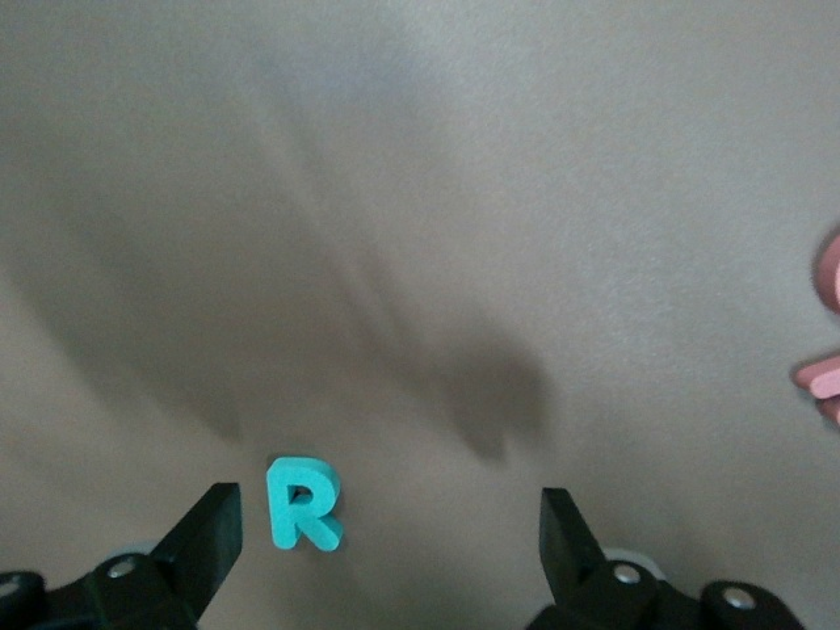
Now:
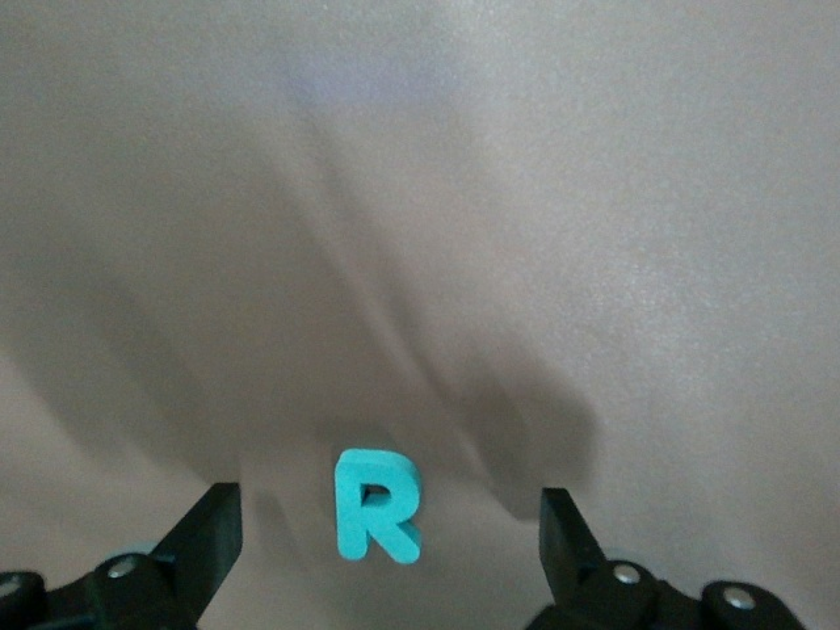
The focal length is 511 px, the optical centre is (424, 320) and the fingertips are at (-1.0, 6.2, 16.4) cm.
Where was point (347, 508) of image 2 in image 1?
[277, 506]
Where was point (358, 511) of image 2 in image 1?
[287, 508]
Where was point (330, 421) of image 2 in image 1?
[264, 435]
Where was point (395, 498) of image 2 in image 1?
[316, 497]
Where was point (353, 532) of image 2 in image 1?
[284, 525]
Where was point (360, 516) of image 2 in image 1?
[288, 512]
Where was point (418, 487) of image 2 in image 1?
[334, 487]
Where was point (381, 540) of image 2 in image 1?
[307, 531]
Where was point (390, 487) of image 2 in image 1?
[312, 488]
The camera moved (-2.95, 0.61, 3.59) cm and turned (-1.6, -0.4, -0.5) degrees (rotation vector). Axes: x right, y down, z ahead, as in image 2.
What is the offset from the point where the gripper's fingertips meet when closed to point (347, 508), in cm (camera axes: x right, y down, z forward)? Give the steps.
In image 1: (277, 506)
Lens distortion: small
Without the rotation = (277, 506) rotated by (1.6, 0.4, 0.5) degrees = (281, 488)
Shift in x = 281 − 347 = -66 px
Pixels from centre = 281 − 424 = -143 px
Depth = (focal length × move right − pixels from centre × move ahead) ÷ shift = (511 × (-2.95) − (-143) × 3.59) ÷ (-66) = (-1507.45 − (-513.37)) ÷ (-66) = -994.08 ÷ (-66) = 15.1 cm
Right of the camera = (x − centre x) × depth ÷ focal length = (347 − 424) × 15.1 ÷ 511 = -2.3 cm
Down from the camera = (y − centre y) × depth ÷ focal length = (508 − 320) × 15.1 ÷ 511 = 5.6 cm
Offset = (right, down, depth) − fingertips = (-2.3, 5.6, 15.1) − (-1.0, 6.2, 16.4) = (-1.3, -0.6, -1.3) cm
Between the fingers? yes
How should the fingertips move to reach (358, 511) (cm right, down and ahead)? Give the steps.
In image 1: (287, 508)
Lens distortion: small
Without the rotation = (287, 508) rotated by (1.6, 0.4, 0.5) degrees = (291, 490)
Shift in x = 291 − 358 = -67 px
Pixels from centre = 291 − 424 = -133 px
Depth = (focal length × move right − pixels from centre × move ahead) ÷ shift = (511 × (-2.95) − (-133) × 3.59) ÷ (-67) = (-1507.45 − (-477.47)) ÷ (-67) = -1029.98 ÷ (-67) = 15.4 cm
Right of the camera = (x − centre x) × depth ÷ focal length = (358 − 424) × 15.4 ÷ 511 = -2.0 cm
Down from the camera = (y − centre y) × depth ÷ focal length = (511 − 320) × 15.4 ÷ 511 = 5.8 cm
Offset = (right, down, depth) − fingertips = (-2.0, 5.8, 15.4) − (-1.0, 6.2, 16.4) = (-1.0, -0.4, -1.0) cm
Between the fingers? yes
